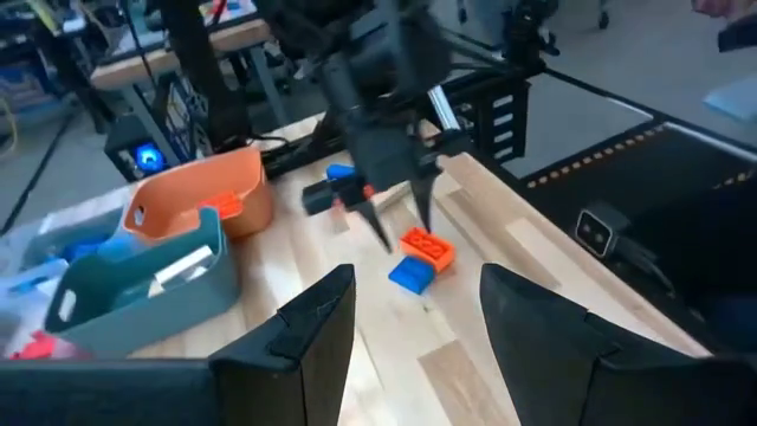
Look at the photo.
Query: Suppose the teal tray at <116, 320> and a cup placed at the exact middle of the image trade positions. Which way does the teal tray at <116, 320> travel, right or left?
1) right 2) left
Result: 1
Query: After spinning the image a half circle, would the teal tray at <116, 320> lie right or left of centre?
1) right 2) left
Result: 1
